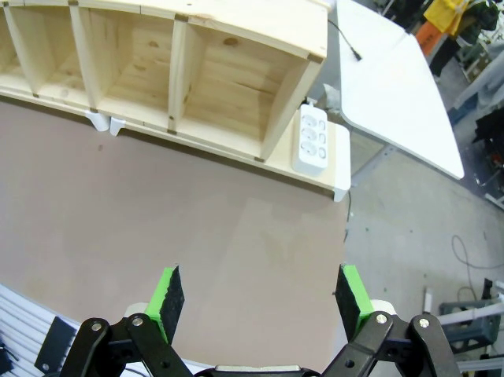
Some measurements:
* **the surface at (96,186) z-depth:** 528 mm
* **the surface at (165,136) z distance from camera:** 564 mm
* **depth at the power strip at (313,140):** 613 mm
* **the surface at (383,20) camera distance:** 1412 mm
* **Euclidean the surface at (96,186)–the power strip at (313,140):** 475 mm
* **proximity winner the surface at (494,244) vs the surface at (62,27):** the surface at (62,27)
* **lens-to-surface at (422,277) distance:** 1759 mm
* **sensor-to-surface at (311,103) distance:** 2155 mm
